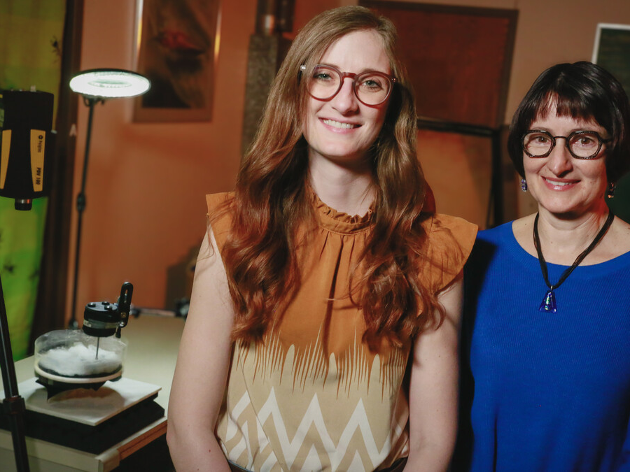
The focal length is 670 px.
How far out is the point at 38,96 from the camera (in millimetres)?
1388

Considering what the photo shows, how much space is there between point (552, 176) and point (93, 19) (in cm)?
178

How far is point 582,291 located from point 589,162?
0.87ft

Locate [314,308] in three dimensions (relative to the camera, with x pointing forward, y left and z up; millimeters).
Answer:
(1329, 0, -142)

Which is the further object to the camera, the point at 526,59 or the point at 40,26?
the point at 526,59

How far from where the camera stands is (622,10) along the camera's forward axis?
4.48 m

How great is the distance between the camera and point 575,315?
1362 mm

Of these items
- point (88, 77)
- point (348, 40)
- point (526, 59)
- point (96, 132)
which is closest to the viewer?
point (348, 40)

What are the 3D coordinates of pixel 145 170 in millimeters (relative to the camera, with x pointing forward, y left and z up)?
(3247, 809, 312)

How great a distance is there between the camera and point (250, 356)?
1.34 metres

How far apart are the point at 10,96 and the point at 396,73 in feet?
2.52

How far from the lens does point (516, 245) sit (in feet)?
4.83

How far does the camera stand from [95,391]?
1624mm

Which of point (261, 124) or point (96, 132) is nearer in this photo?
point (261, 124)

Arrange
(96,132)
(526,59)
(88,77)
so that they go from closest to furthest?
(88,77), (96,132), (526,59)

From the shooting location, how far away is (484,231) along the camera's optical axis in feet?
5.12

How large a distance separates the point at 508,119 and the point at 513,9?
75 cm

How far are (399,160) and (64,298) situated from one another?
155 centimetres

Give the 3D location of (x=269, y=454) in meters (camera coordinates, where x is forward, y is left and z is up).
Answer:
(1.33, 0.09, -0.43)

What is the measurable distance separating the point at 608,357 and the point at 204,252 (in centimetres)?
84

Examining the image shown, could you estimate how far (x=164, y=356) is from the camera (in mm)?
2053

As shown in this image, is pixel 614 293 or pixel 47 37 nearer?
pixel 614 293

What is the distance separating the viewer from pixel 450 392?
1.36m
